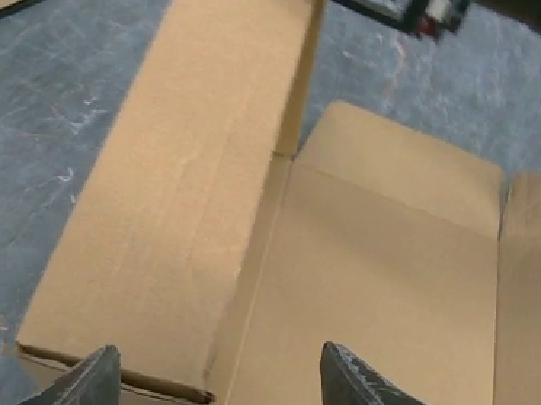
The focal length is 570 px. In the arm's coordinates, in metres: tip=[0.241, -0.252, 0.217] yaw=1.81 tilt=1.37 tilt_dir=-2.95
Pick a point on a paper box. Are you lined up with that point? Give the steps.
Paper box: at (393, 270)
Spot straight below the gripper: (205, 385)
Error right in the picture ≈ 0.167 m
Error up in the picture ≈ 0.155 m
Picture right, in the arm's axes = (cos(yaw), sin(yaw)) = (cos(1.81), sin(1.81)) = (-0.237, 0.972)
Picture up, in the arm's axes = (-sin(yaw), cos(yaw)) = (-0.972, -0.237)
Move = error right × picture right + error up × picture up = 0.167 × (-0.237, 0.972) + 0.155 × (-0.972, -0.237) = (-0.190, 0.126) m
New position = tip + move = (0.241, -0.252) + (-0.190, 0.126) = (0.051, -0.126) m
Distance to move = √((-0.190)² + 0.126²) = 0.228 m
Lined up (within 0.02 m)? 0.228 ≥ 0.02, so no
